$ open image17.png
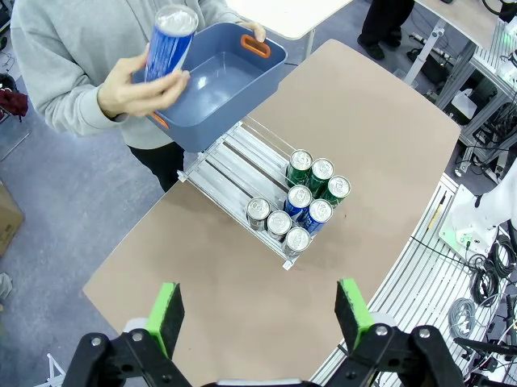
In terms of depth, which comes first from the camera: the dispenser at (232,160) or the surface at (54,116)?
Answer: The surface at (54,116)
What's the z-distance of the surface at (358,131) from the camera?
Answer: 0.834 m
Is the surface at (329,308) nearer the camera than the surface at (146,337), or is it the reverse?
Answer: The surface at (146,337)
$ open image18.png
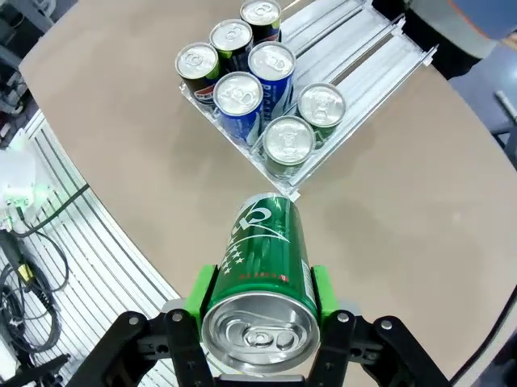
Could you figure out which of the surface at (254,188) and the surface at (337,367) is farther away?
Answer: The surface at (254,188)
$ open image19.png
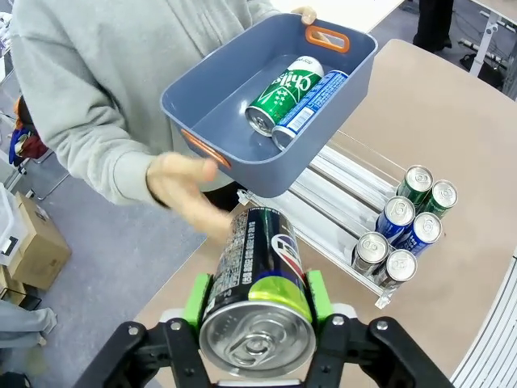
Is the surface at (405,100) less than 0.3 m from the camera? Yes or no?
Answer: No
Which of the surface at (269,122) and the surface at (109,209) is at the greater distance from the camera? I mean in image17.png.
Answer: The surface at (109,209)
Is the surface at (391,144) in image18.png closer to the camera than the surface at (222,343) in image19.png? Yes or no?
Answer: No
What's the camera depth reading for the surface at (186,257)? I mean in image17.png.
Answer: 0.706 m
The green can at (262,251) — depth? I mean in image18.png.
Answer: 0.126 m
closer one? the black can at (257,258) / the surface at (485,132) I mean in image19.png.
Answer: The black can at (257,258)
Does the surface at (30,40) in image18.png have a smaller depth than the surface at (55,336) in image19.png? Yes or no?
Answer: Yes
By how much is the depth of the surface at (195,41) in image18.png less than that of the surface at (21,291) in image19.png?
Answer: 1.005 m
